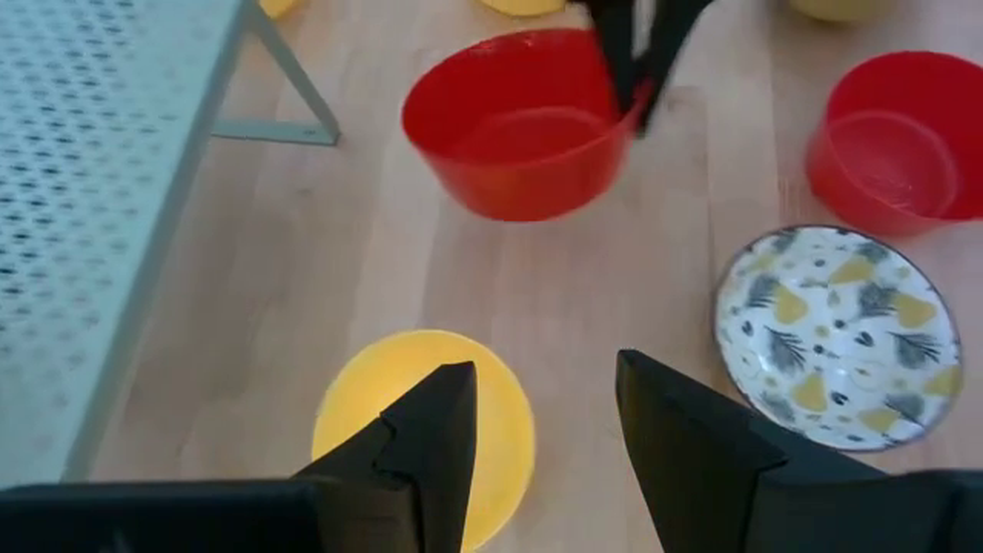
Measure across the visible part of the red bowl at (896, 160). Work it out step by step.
Real size ~ 11.5 cm
Opposite edges: (894, 52), (894, 234)
Size in the image = 234 - 52 = 182 px
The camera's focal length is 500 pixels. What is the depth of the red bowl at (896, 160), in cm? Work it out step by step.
Depth = focal length * real size / size in the image = 500 * 11.5 / 182 = 31.6 cm
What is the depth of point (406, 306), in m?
0.332
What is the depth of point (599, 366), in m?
0.311
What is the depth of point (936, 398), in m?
0.242
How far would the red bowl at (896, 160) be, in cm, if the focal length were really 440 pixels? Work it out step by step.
Depth = focal length * real size / size in the image = 440 * 11.5 / 182 = 27.8 cm
